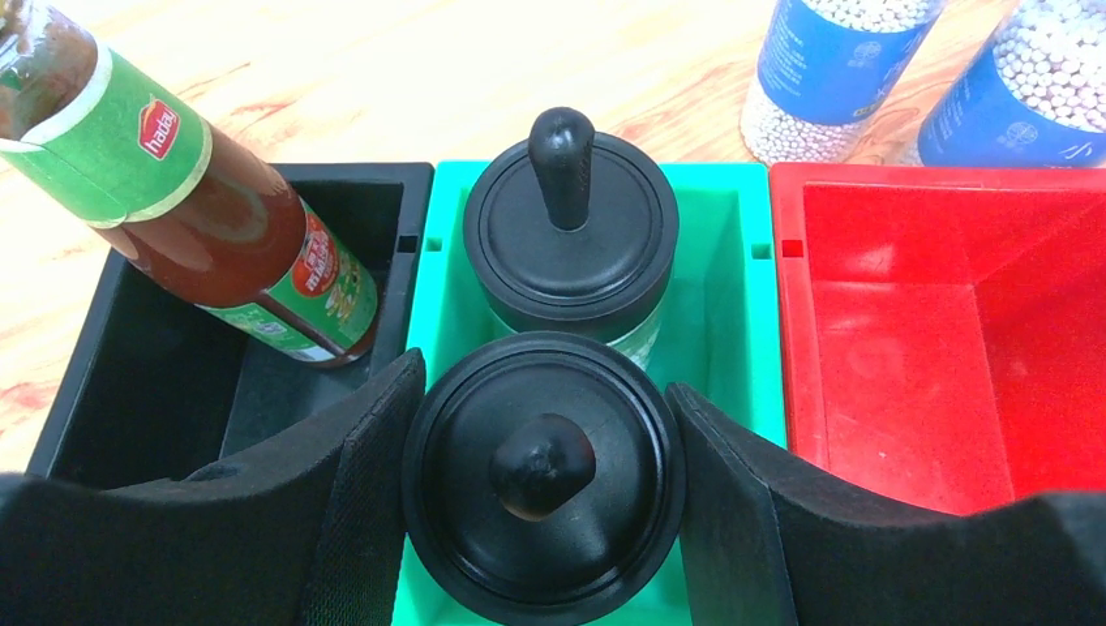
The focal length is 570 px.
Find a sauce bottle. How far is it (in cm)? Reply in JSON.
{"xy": [174, 192], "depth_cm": 14.8}
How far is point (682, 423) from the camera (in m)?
0.114
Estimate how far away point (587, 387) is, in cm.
11.5
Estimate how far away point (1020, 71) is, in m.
0.181
